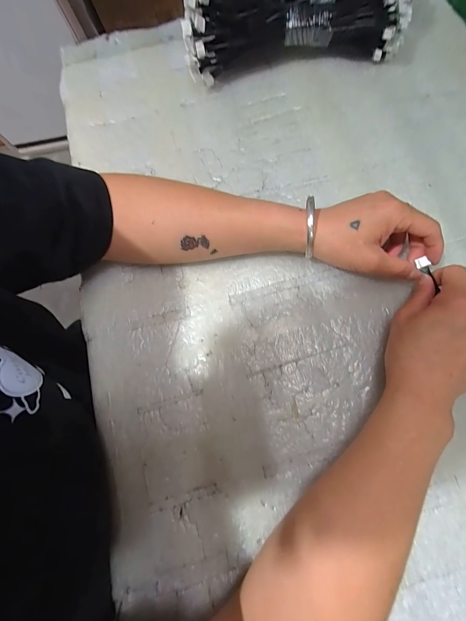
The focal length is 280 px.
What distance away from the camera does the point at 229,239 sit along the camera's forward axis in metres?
0.257

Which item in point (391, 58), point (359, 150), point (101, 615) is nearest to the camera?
point (101, 615)

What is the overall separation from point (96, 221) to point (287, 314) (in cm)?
18.4

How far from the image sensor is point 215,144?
32.7 cm

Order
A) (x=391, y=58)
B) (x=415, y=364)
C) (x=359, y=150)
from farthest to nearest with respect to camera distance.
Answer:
(x=391, y=58) → (x=359, y=150) → (x=415, y=364)

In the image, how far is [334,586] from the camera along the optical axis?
0.164m

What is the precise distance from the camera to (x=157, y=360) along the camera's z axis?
10.78 inches

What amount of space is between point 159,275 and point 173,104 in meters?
0.235

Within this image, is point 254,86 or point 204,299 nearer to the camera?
point 204,299

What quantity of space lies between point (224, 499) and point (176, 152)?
14.27 inches

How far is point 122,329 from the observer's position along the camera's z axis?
284 mm

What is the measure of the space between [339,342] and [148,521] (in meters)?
0.221

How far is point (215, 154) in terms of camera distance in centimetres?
32.6

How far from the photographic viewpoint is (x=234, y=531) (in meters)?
0.231

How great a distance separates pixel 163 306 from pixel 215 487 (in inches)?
6.64

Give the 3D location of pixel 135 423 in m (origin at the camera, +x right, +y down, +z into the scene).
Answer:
(-0.085, 0.100, 0.261)

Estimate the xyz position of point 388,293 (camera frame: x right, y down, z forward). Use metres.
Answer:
(0.156, -0.018, 0.265)

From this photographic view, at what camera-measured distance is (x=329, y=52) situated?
1.130 ft

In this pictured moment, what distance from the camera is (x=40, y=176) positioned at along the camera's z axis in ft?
0.726

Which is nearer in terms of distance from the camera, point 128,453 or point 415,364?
point 415,364

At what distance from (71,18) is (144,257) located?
3.860ft

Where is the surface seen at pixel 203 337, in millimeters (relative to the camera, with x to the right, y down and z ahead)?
(-27, 26, 276)

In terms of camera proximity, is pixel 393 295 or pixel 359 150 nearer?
pixel 393 295
